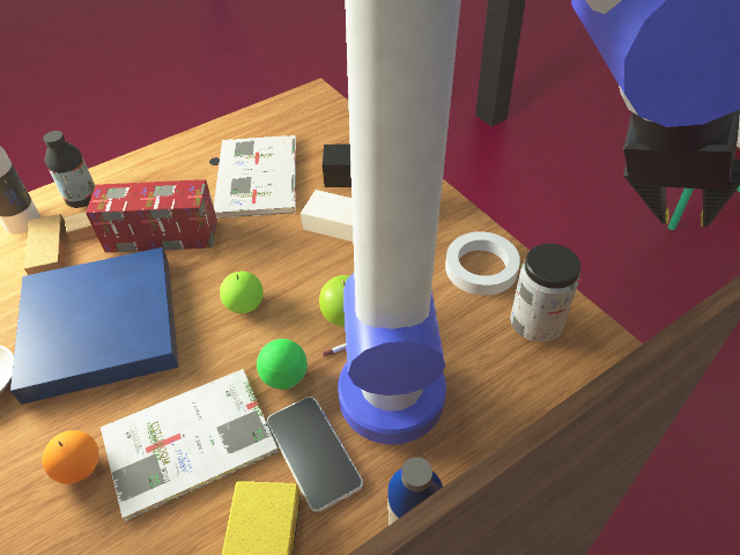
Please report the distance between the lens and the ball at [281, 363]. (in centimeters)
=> 82.9 cm
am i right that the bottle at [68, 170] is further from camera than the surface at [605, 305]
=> No
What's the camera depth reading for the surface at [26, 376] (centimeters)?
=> 85.8 cm
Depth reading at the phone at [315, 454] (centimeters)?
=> 80.2 cm
